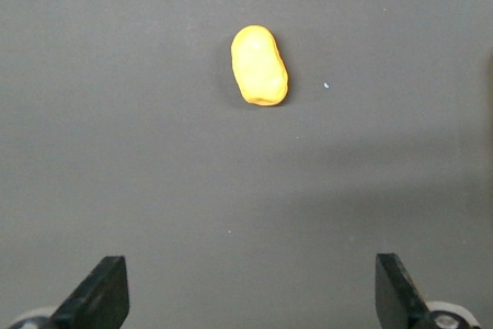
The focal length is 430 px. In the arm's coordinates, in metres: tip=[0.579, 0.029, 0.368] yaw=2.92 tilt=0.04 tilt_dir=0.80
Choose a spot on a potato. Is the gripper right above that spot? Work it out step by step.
Potato: pixel (258, 65)
Going straight down, the gripper lands at: (277, 136)
Offset right in the image: about -0.020 m
Offset up in the image: about 0.089 m
Image right, in the arm's axes = (cos(yaw), sin(yaw)) = (cos(2.92), sin(2.92)) = (-0.976, 0.220)
Image up, in the arm's axes = (-sin(yaw), cos(yaw)) = (-0.220, -0.976)
Move = offset right * image right + offset up * image up = -0.020 * (-0.976, 0.220) + 0.089 * (-0.220, -0.976) = (0.000, -0.091) m
Goal = tip + move = (0.579, 0.029) + (0.000, -0.091) = (0.579, -0.062) m
Length of the move = sqrt(0.000^2 + (-0.091)^2) = 0.091 m
Lined up (within 0.02 m)? 0.091 >= 0.02, so no
